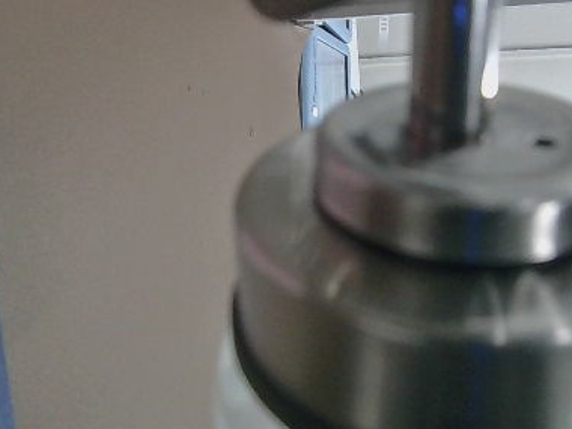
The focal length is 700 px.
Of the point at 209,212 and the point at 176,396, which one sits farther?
the point at 209,212

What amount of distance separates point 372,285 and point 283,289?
0.02 m

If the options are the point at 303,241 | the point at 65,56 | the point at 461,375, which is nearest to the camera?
the point at 461,375

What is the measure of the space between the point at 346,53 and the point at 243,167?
0.63 metres

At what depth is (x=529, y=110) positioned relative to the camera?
18.3 centimetres

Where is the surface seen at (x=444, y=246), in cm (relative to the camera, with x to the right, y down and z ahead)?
(3.4, 0.7, 14.6)

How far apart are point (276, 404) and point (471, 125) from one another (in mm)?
79

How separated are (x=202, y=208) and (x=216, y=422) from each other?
145mm

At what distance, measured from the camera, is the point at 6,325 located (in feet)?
0.99

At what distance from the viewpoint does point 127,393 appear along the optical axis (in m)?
0.39

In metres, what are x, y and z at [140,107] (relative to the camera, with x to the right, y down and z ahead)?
(-0.080, -0.059, 0.390)

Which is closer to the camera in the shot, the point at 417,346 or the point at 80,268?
the point at 417,346

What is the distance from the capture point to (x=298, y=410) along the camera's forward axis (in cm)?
16.2

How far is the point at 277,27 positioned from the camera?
59.3 cm

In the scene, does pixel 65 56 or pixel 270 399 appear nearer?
pixel 270 399

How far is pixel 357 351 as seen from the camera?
5.79 inches

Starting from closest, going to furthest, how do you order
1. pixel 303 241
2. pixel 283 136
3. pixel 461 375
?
pixel 461 375
pixel 303 241
pixel 283 136

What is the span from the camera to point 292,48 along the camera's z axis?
0.63 m

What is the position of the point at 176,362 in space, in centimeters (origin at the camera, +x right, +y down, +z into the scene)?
(-6.5, 8.8, 43.6)

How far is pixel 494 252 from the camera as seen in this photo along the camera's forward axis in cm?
14.5

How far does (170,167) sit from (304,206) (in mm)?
264

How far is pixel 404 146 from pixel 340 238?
2.6 cm

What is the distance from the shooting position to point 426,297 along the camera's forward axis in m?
0.14
